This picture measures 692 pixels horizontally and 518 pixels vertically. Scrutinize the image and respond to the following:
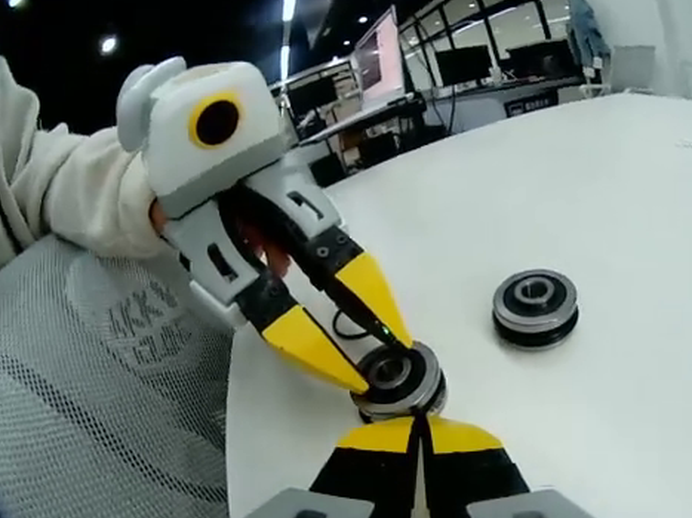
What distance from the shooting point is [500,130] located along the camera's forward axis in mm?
535

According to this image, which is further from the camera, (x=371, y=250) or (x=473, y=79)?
(x=473, y=79)

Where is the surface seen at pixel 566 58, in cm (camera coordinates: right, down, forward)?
(162.7, -165.8, 164.3)

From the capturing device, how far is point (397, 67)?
0.644 metres

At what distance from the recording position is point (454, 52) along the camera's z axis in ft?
7.194

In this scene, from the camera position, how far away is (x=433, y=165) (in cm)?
46.2

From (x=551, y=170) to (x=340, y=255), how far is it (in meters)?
0.277

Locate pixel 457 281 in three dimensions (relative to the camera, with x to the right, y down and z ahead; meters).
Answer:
(0.071, 0.015, 0.191)

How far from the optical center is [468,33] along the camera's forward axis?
3457 mm

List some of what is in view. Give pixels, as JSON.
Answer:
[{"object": "dark rubber ring", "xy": [378, 387]}]

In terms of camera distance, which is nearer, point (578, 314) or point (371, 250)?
point (578, 314)

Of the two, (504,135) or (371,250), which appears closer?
(371,250)

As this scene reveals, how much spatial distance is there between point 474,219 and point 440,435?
0.210 meters

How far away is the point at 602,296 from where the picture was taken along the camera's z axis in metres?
0.121

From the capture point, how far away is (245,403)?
18.1 cm

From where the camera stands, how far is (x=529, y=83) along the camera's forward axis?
5.410 feet

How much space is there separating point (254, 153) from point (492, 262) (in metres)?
0.162

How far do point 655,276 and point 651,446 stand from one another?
0.343 feet
